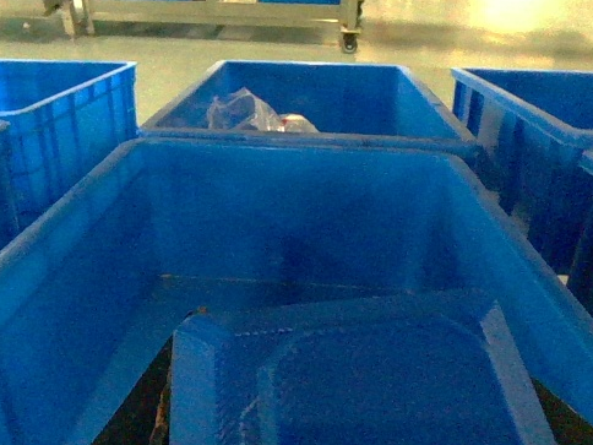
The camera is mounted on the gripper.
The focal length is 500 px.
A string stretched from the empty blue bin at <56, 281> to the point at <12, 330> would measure 53 mm.
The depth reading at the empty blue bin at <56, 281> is 320 mm.
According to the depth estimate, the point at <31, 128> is 591 mm from the camera.
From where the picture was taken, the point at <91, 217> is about 370 mm away.
